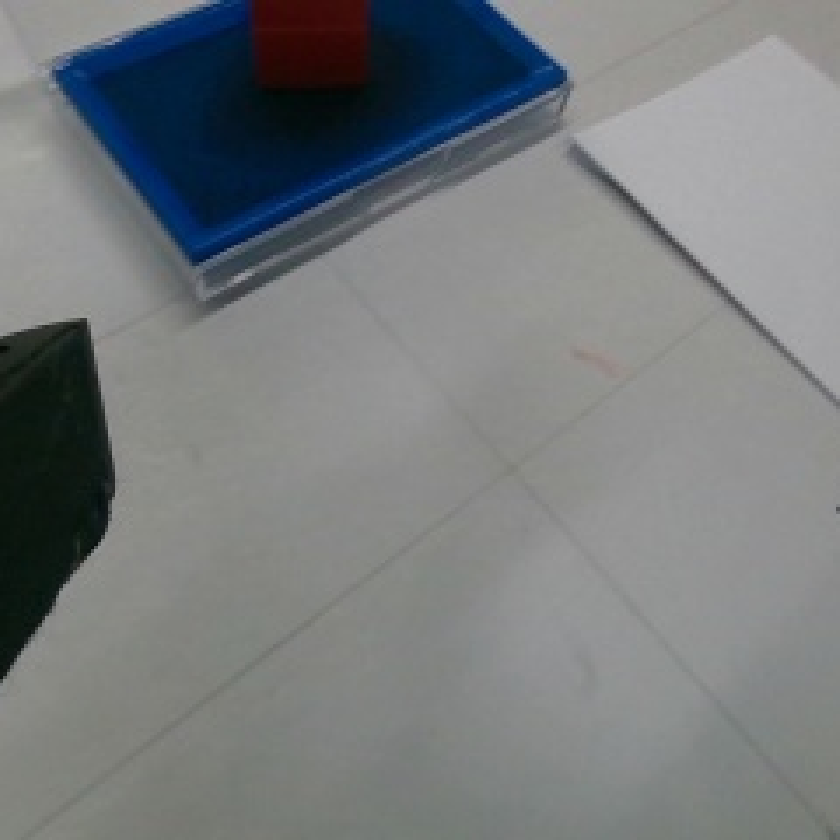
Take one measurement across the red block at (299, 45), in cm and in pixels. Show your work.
Physical size ≈ 3.3 cm
Endpoints: (253, 45), (369, 45)
Size in the image = 369 - 253 = 116 px
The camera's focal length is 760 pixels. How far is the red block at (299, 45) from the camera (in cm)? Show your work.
Distance = focal length × physical size / size in the image = 760 × 3.3 / 116 = 21.6 cm
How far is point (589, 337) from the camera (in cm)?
21.3
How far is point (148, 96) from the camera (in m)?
0.220
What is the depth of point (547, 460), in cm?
19.5
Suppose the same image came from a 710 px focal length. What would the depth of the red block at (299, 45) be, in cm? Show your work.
Distance = focal length × physical size / size in the image = 710 × 3.3 / 116 = 20.2 cm
